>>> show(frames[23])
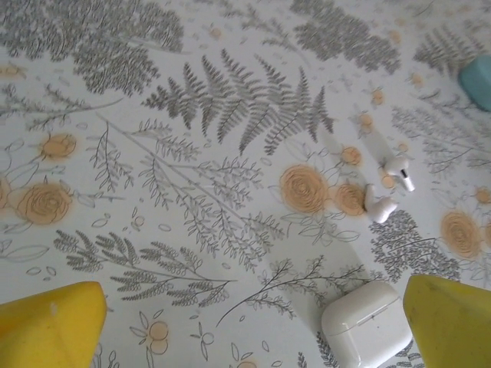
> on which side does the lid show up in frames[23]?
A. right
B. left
A.
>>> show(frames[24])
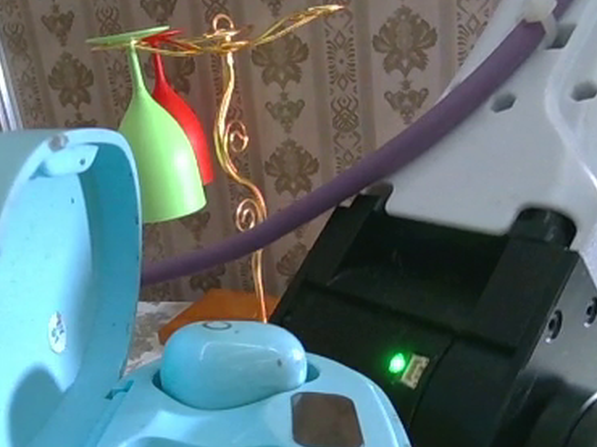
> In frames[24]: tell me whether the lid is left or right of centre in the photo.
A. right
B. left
B.
